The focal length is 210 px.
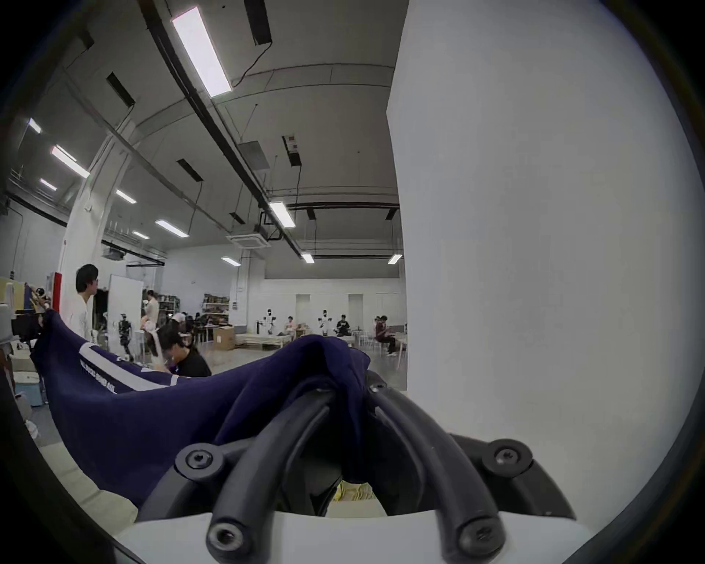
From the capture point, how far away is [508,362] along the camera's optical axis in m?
0.377

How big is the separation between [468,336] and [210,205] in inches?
344.02

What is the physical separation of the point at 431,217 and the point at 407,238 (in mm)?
357

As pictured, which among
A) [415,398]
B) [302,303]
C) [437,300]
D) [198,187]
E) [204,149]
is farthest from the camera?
[302,303]

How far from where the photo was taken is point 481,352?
49.4 centimetres

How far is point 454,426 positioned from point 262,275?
30.458ft

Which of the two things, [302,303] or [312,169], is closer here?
[312,169]

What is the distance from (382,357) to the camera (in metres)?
6.241

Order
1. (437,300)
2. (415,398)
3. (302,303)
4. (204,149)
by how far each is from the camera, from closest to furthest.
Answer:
(437,300)
(415,398)
(204,149)
(302,303)

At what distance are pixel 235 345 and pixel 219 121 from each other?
7280 mm

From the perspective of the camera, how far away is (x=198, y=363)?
44.28 inches

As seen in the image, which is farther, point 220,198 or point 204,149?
point 220,198

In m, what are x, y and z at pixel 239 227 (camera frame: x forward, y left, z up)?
(5.035, 3.061, 1.511)

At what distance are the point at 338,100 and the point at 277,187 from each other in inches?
140.87

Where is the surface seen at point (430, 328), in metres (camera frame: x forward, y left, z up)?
(0.866, -0.344, -0.203)

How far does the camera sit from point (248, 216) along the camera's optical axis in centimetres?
756.9

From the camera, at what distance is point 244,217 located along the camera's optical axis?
7.643 m

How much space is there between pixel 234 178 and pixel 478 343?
23.164 feet

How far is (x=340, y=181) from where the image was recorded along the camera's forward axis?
595.2 centimetres

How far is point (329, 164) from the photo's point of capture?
203.65 inches

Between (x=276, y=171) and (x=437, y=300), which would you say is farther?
(x=276, y=171)

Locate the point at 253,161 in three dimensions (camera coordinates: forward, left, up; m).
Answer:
(4.672, 2.686, 3.291)

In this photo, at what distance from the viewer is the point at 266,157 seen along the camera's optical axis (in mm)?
4622
